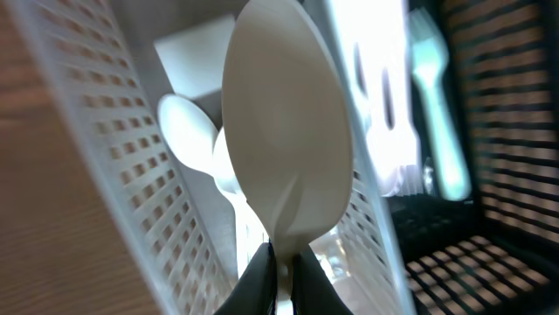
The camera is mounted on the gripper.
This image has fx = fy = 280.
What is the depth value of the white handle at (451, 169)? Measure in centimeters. 23.6 centimeters
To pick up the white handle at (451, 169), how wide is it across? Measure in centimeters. 2.2 centimeters
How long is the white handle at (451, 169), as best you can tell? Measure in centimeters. 10.0 centimeters
